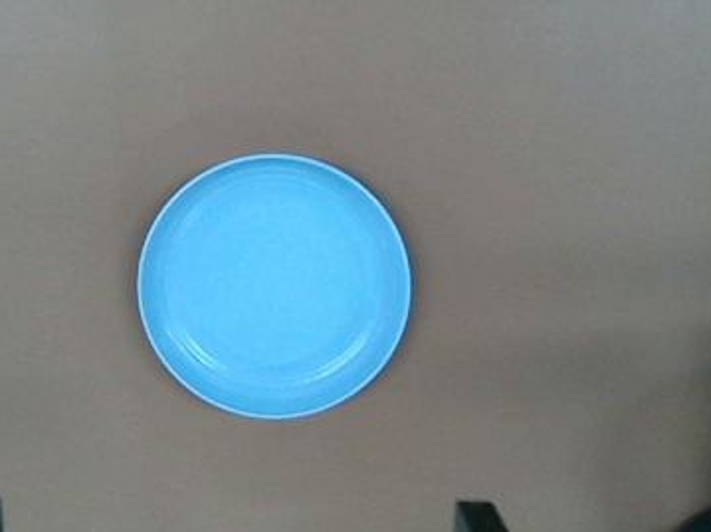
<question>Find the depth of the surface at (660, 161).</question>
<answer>~58.3 cm</answer>
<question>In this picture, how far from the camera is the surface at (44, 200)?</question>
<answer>~55.5 cm</answer>
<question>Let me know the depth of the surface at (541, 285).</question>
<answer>~59.7 cm</answer>
